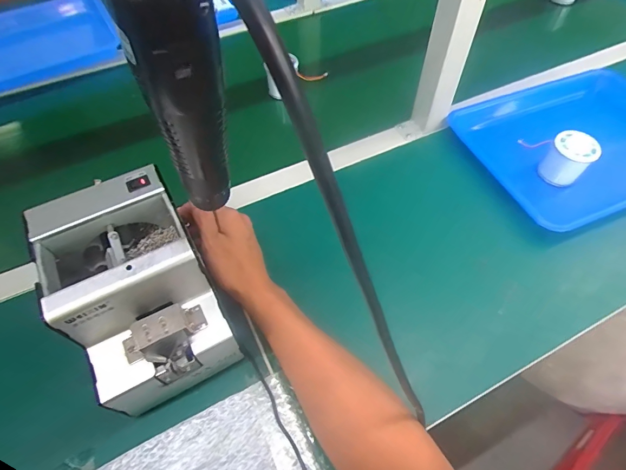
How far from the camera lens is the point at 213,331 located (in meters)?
0.36

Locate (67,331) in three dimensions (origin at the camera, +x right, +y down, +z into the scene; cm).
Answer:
(-20.3, 8.0, 31.8)

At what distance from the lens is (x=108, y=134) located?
62.6 cm

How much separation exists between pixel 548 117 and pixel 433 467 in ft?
1.93

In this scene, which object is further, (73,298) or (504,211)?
(504,211)

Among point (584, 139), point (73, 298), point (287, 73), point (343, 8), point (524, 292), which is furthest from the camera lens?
point (343, 8)

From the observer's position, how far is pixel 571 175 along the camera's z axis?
55.0cm

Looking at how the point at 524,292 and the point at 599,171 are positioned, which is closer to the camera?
the point at 524,292

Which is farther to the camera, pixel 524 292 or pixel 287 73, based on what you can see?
pixel 524 292

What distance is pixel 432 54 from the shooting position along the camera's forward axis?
0.52 meters

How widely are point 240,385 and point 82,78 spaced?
691 millimetres

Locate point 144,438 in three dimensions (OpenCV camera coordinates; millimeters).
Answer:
(-165, 199, 375)

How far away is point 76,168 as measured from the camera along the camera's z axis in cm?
61.4

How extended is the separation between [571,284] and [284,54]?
1.690 ft

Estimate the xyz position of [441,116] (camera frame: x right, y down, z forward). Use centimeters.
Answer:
(20.0, -18.5, 59.8)

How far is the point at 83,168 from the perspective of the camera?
24.12 inches

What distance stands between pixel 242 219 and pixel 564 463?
3.343 ft

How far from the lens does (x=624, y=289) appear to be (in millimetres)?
464

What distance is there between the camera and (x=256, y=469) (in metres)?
0.36

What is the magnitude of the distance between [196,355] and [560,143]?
1.761 ft

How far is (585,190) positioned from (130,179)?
0.60 m

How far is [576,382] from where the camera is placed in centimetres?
84.6

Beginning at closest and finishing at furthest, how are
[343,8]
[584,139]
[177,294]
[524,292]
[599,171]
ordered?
1. [177,294]
2. [524,292]
3. [584,139]
4. [599,171]
5. [343,8]
